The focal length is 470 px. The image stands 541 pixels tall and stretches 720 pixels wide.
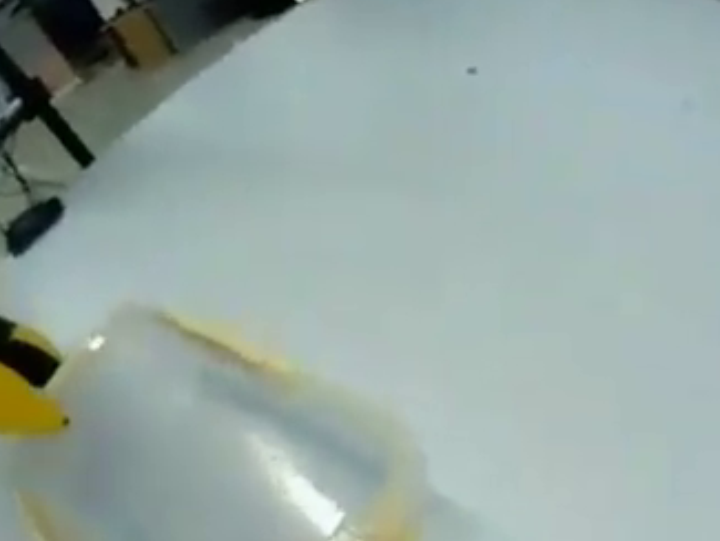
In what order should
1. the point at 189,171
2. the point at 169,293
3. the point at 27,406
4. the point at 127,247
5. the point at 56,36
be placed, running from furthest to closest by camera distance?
the point at 56,36 > the point at 189,171 > the point at 127,247 > the point at 169,293 > the point at 27,406

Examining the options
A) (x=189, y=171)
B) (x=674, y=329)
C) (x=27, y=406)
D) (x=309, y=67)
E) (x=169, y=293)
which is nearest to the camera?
(x=27, y=406)

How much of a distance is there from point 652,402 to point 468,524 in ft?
0.34

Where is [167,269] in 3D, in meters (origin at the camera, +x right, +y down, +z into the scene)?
(-0.149, -0.005, 0.345)

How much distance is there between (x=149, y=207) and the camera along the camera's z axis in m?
0.43

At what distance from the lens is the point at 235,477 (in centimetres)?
20.1

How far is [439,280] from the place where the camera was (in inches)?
10.22

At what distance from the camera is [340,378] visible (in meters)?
0.23

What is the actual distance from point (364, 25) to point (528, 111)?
39.0cm

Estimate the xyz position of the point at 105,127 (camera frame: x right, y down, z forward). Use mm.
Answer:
(-1938, -1256, 3250)

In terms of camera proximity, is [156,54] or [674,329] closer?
[674,329]

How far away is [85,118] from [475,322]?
459.5 cm

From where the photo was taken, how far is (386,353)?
0.774 ft

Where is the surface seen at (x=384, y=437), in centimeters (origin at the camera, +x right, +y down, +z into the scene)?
(1.2, 7.5, 20.3)

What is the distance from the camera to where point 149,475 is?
0.21m

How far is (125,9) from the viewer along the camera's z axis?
4048 mm

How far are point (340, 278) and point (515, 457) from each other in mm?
146

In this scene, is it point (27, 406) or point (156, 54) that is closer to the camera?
point (27, 406)

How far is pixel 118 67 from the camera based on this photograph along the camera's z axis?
472.6 centimetres

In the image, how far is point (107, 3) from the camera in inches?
164.09

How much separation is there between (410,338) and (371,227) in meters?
0.09

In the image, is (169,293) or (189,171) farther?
(189,171)

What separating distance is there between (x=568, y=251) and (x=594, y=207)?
0.05 metres
